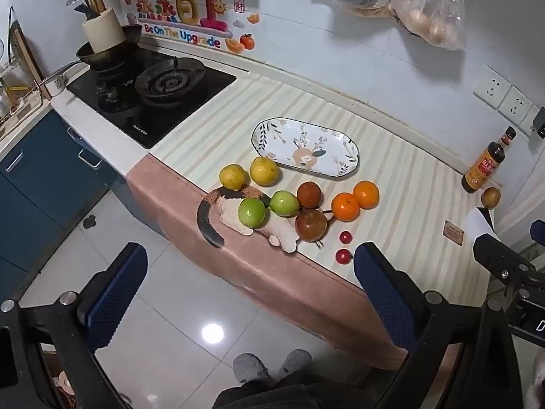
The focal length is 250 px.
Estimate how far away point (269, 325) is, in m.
1.041
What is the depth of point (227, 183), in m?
0.552
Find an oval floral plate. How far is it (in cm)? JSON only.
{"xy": [296, 144], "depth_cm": 64.8}
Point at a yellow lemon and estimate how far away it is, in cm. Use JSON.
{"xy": [232, 175], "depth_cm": 54.8}
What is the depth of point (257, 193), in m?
0.571
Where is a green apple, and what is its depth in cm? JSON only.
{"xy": [285, 203], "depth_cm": 50.6}
